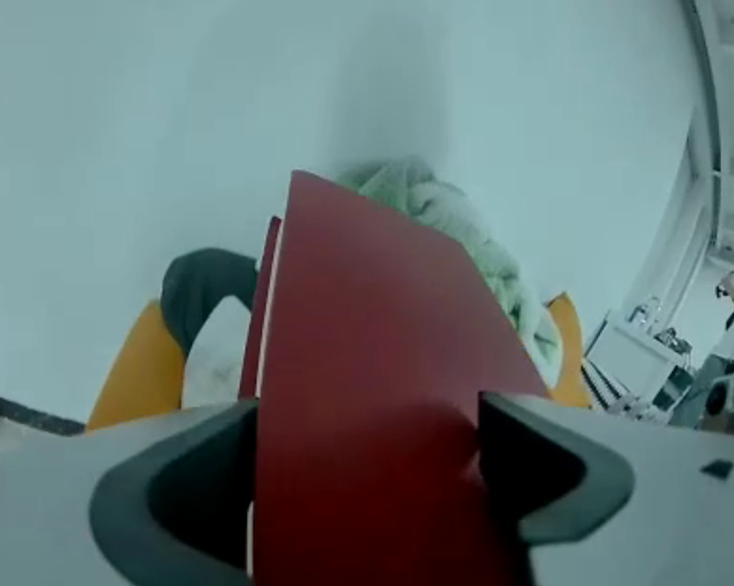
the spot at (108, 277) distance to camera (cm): 41.0
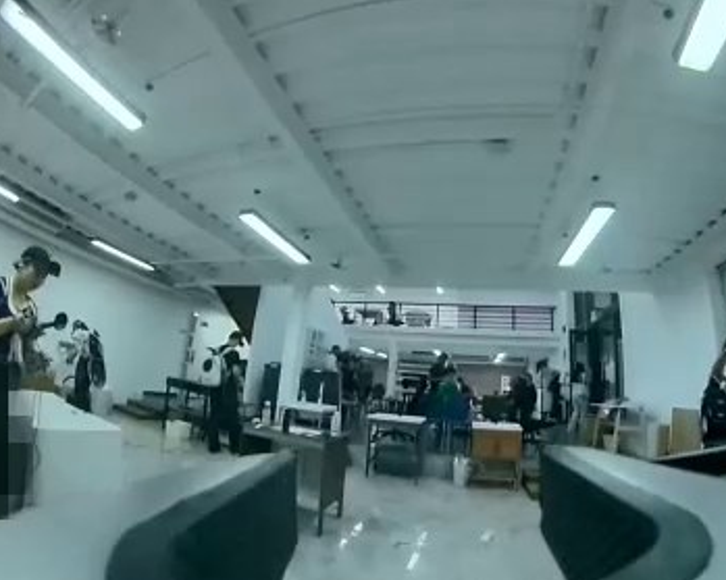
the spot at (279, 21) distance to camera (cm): 144.2
